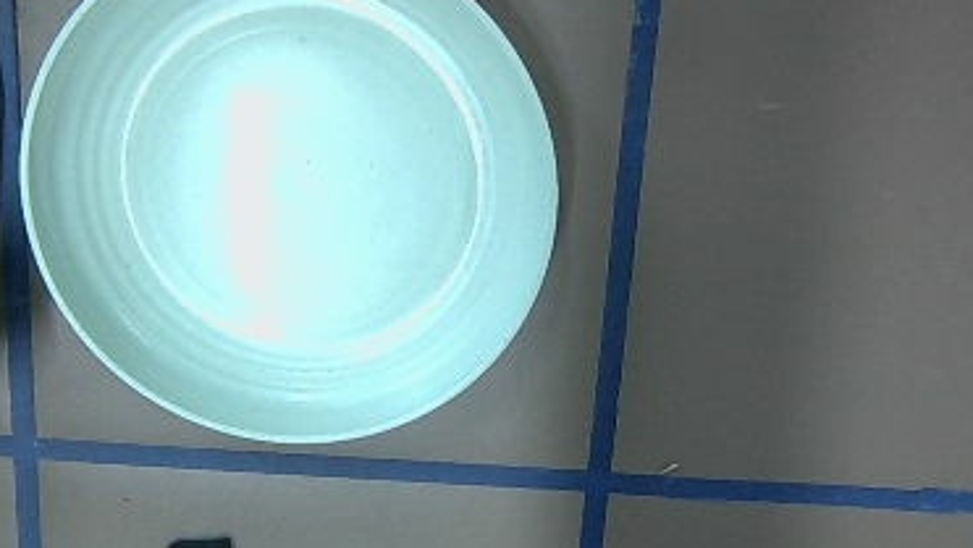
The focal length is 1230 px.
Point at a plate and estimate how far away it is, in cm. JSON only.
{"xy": [289, 174], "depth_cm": 46.7}
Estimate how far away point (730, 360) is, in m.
0.500
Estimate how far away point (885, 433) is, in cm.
51.0
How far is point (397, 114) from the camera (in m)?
0.461
